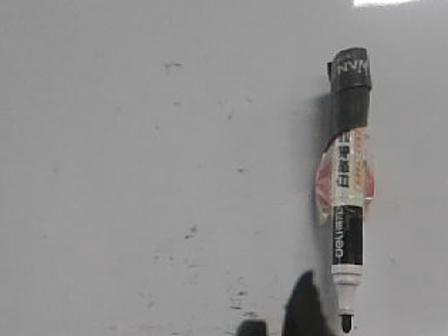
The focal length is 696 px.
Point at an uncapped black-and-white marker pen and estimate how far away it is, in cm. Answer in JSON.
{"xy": [347, 176], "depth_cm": 32.9}
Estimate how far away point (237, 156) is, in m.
0.36
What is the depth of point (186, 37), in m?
0.38
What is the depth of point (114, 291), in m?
0.34
